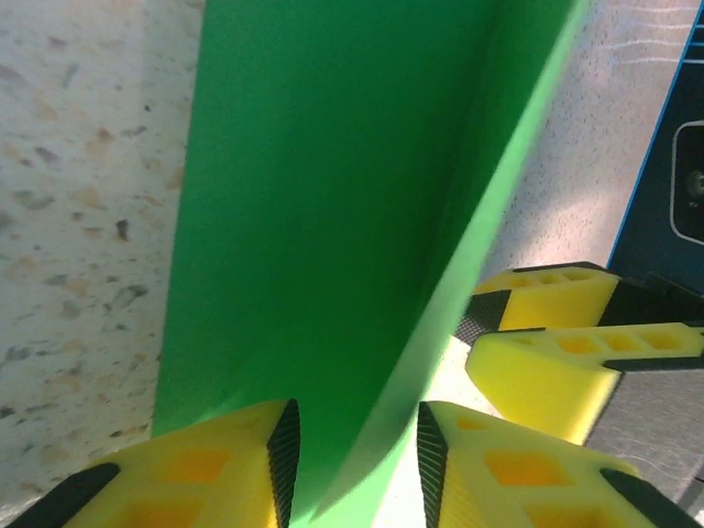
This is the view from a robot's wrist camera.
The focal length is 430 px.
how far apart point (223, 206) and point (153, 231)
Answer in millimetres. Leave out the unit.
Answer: 14
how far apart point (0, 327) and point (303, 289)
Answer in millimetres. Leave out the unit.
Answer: 60
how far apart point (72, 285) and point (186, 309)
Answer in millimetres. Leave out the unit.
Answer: 22
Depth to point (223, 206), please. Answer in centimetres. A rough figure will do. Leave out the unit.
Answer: 8
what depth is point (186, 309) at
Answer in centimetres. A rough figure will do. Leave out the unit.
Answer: 8
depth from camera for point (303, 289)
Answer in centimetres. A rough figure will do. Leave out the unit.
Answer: 11
